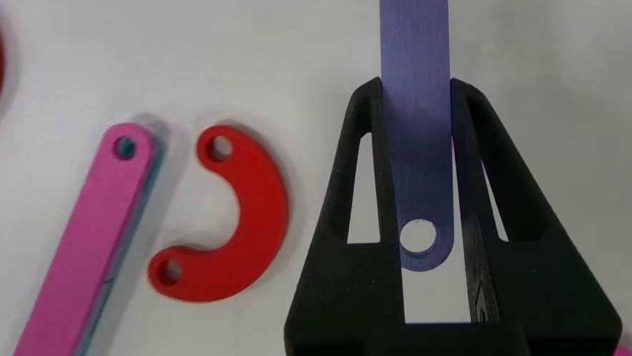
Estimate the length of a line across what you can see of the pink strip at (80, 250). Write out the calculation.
True span ≈ 2.1 cm
Edge pixels: (59, 242), (111, 264)
Apparent span = sqrt((111 - 59)^2 + (264 - 242)^2) = 56 px
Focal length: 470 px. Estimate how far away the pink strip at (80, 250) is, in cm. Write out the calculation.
Distance = focal length * true span / apparent span = 470 * 2.1 / 56 = 17.6 cm
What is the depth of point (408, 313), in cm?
17.7
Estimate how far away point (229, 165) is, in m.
0.176
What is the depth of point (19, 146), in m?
0.186
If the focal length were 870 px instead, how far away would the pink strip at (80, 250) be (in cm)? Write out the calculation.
Distance = focal length * true span / apparent span = 870 * 2.1 / 56 = 32.6 cm
